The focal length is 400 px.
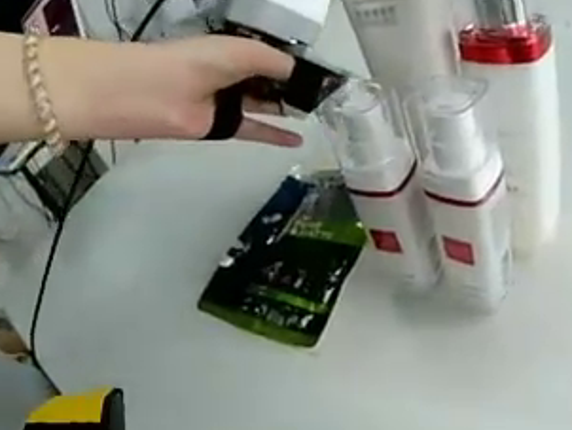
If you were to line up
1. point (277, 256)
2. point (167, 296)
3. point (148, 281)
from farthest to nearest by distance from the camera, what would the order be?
point (148, 281), point (167, 296), point (277, 256)

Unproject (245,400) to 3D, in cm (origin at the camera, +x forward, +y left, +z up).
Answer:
(21.7, 2.7, -10.8)

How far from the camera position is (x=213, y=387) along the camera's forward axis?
0.766ft

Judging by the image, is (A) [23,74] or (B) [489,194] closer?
(B) [489,194]

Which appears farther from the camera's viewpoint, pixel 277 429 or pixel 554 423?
pixel 277 429

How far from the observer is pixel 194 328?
0.920 feet

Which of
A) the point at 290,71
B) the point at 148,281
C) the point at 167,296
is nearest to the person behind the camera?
the point at 290,71

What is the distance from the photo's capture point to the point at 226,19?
238 millimetres

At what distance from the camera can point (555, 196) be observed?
0.577ft

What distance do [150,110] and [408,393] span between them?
0.675ft

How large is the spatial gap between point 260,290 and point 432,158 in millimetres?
166

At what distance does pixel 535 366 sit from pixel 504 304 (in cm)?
4.1

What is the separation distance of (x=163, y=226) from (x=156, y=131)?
20.1cm

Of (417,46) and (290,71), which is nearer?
(417,46)

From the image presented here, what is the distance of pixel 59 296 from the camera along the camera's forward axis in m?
0.416

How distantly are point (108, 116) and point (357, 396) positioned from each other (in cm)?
20.0

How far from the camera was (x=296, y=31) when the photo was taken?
0.242m

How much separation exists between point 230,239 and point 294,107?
12.8 centimetres

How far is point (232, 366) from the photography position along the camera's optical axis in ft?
0.787

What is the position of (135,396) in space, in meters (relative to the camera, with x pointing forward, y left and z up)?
(0.255, 0.113, -0.128)

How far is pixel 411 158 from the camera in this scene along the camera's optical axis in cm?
16.8

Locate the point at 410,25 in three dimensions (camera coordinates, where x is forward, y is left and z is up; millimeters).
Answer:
(161, -53, 86)

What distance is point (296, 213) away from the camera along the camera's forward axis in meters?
0.317
